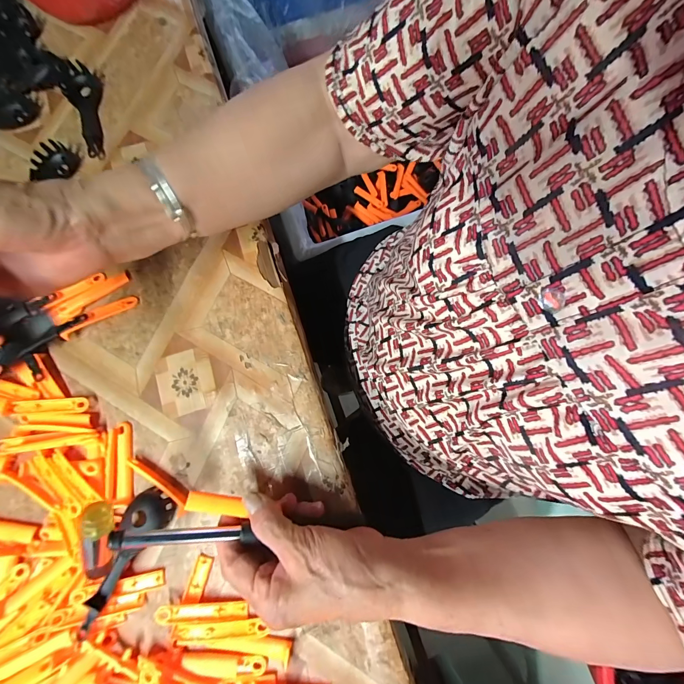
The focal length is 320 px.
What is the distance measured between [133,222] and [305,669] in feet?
1.276

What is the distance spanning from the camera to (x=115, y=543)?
0.220m

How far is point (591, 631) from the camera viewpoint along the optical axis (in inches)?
8.66

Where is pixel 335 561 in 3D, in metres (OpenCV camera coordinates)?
(-0.004, 0.150, 0.216)

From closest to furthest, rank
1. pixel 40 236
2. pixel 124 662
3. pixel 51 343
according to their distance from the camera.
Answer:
pixel 40 236
pixel 124 662
pixel 51 343

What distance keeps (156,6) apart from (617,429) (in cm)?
68.1

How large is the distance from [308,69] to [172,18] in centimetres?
31.0

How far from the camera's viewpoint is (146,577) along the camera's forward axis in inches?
11.21

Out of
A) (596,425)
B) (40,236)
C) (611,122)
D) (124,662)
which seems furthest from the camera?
(124,662)

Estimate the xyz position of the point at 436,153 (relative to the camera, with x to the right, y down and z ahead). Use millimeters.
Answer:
(85, -169, 285)

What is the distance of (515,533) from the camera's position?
10.29 inches

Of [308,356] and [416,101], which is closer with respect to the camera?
[416,101]

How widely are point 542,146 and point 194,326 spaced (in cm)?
32.0

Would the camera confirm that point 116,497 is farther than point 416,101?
Yes

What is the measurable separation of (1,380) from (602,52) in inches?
20.48

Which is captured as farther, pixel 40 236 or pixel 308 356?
pixel 308 356

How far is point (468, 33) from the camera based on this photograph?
176mm

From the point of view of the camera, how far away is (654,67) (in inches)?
4.85

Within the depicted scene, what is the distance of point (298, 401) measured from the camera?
31.1 cm

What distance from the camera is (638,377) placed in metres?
0.153

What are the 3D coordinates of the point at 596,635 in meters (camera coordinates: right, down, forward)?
(0.176, 0.203, 0.219)

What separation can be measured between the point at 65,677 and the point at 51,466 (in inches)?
6.68

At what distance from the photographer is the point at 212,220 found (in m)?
0.273
